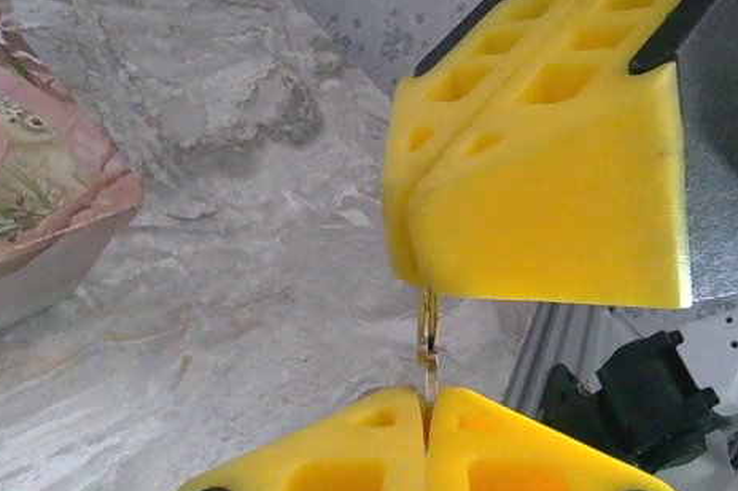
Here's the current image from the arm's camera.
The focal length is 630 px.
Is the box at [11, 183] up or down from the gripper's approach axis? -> Shift down.
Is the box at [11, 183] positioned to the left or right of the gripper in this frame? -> Hmm, left.
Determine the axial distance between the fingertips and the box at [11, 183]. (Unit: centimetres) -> It's 16.5 centimetres.
